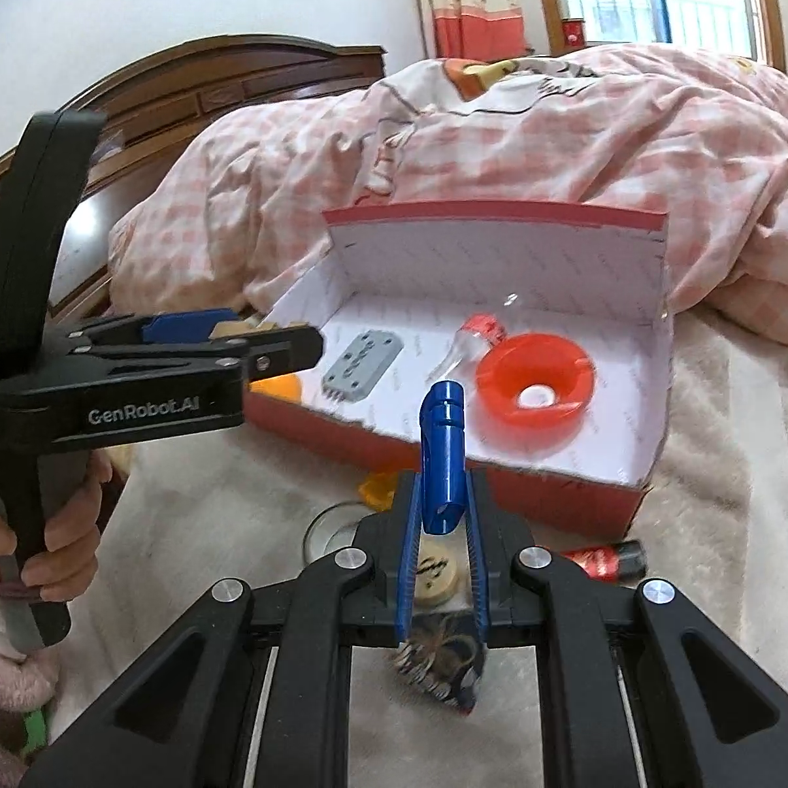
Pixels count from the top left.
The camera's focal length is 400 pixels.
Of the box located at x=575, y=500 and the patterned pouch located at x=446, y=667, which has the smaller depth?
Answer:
the patterned pouch
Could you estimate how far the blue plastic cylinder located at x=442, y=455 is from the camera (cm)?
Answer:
roughly 11.9 centimeters
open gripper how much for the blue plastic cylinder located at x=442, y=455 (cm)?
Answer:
roughly 1.4 centimeters
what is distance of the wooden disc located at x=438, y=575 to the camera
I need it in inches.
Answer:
roughly 6.6 inches
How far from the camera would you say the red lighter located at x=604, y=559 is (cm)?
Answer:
roughly 15.9 centimeters
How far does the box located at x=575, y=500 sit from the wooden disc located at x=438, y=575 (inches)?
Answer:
roughly 2.8 inches
